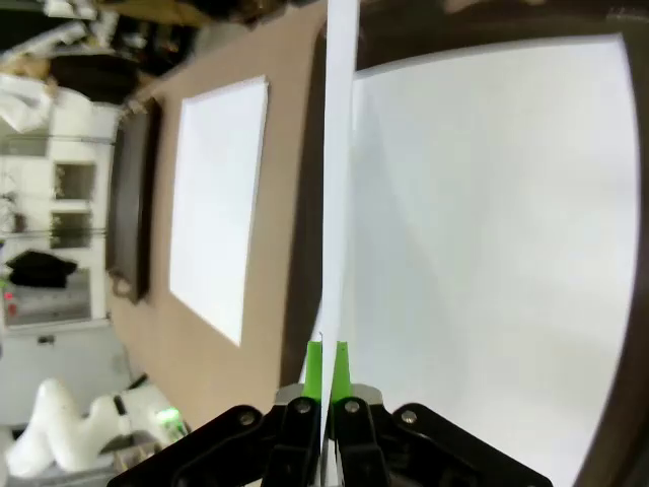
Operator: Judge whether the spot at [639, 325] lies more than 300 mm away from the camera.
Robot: No
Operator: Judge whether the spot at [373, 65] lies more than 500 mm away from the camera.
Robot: No
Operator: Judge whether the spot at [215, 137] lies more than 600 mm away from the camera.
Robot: No
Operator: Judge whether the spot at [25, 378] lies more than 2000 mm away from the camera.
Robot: Yes
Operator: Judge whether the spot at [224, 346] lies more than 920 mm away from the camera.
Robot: No
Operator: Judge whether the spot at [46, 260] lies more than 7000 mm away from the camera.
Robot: No
